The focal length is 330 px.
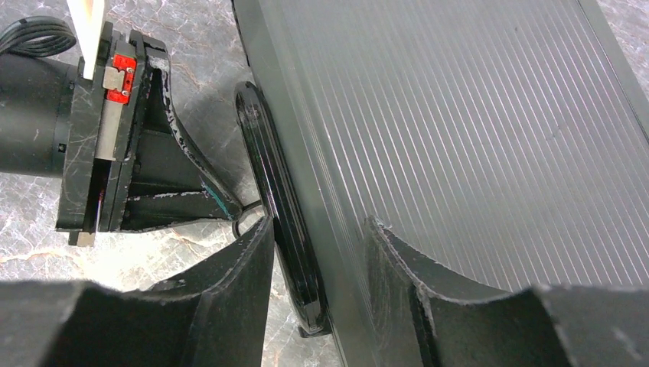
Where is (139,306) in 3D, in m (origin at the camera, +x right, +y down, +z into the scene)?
(-0.023, 0.015, 0.042)

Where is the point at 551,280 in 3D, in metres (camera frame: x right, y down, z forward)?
(0.110, 0.047, 0.158)

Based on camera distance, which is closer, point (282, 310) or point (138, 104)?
point (138, 104)

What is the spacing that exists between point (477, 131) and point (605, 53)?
0.095 metres

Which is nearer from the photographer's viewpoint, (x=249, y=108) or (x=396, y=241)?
(x=396, y=241)

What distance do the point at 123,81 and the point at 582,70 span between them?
22.9 cm

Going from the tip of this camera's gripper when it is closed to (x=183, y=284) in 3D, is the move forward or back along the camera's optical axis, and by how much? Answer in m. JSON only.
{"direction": "back", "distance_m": 0.076}

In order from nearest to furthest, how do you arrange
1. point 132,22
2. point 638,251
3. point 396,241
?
1. point 396,241
2. point 638,251
3. point 132,22

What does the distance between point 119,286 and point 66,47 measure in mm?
158

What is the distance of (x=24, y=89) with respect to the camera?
5.37 inches

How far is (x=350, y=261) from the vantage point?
144mm

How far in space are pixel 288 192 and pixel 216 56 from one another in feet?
0.569

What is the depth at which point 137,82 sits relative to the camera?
5.48 inches

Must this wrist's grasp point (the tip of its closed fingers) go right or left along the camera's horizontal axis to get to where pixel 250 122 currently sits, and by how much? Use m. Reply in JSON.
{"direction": "left", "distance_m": 0.033}

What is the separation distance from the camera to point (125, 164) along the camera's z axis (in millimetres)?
162

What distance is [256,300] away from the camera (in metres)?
0.097

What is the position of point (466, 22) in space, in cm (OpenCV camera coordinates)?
(7.6, -8.6, 17.3)

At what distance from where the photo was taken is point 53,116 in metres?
0.141

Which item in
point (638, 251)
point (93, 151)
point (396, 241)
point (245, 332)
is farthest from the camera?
point (638, 251)

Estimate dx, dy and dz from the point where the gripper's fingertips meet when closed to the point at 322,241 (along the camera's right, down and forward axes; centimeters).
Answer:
(0.1, 0.9, -0.2)

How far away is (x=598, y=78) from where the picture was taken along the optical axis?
17.9 centimetres

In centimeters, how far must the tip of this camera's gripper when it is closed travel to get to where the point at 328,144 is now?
3.5

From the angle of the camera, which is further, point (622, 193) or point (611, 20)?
point (611, 20)

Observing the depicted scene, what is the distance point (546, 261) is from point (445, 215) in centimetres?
5.6

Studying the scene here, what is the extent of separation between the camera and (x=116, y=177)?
0.533 ft

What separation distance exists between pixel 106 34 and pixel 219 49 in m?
0.140

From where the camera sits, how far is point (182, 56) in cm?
26.6
